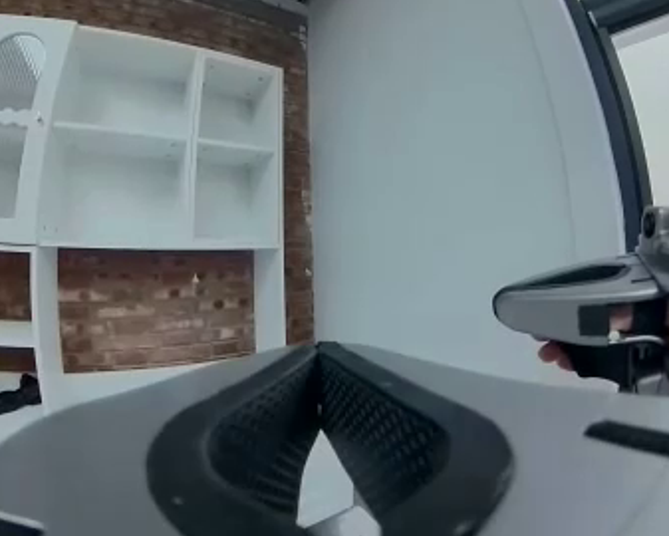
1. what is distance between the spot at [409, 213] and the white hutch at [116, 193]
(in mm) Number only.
969
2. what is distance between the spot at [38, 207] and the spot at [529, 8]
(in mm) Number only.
1334
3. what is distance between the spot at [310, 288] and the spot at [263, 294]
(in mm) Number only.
328
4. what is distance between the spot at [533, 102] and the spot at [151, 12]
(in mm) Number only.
1461
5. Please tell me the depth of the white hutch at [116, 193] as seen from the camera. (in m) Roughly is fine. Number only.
0.82
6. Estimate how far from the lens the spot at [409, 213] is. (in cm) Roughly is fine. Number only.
92
